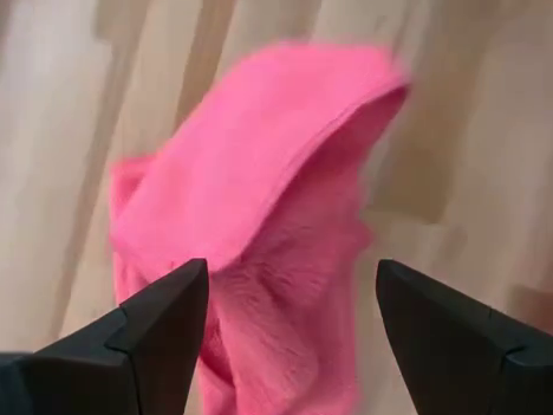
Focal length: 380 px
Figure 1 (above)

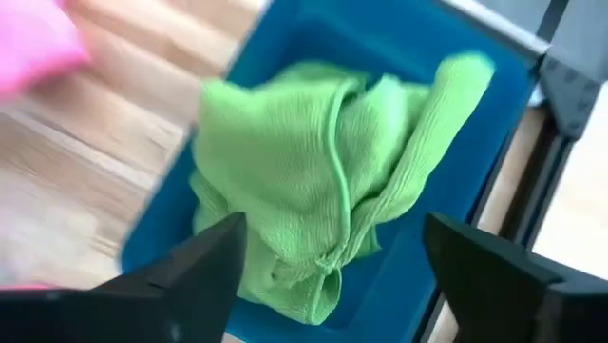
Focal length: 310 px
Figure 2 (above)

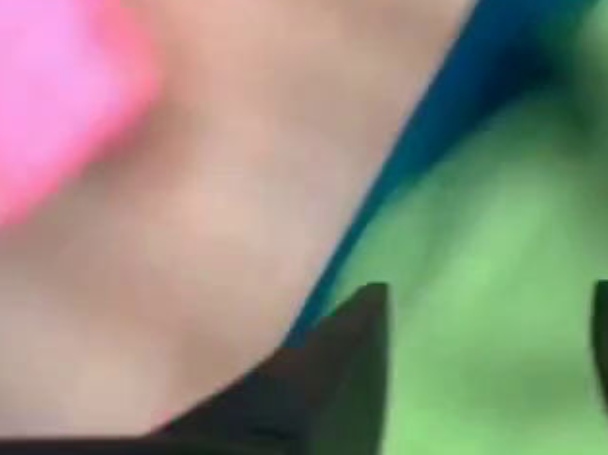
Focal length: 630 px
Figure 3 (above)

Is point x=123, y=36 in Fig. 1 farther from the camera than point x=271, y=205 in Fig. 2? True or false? true
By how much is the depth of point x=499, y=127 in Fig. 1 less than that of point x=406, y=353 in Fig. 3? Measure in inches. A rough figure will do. 3 inches
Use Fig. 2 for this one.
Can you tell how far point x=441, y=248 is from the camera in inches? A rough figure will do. 4 inches
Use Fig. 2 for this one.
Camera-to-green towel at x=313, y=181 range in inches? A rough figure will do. 6 inches
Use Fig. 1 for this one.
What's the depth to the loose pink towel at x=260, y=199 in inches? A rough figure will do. 5 inches
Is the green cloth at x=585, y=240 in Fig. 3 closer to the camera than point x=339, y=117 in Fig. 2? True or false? false
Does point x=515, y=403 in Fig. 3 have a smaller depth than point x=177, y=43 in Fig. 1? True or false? false
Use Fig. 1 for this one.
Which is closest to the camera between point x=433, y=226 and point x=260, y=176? point x=260, y=176
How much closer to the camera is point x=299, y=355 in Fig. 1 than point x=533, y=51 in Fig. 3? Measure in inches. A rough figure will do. 4 inches
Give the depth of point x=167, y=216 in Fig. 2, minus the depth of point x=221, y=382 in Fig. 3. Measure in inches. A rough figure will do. -4 inches
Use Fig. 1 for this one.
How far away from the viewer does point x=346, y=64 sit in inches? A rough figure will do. 6 inches
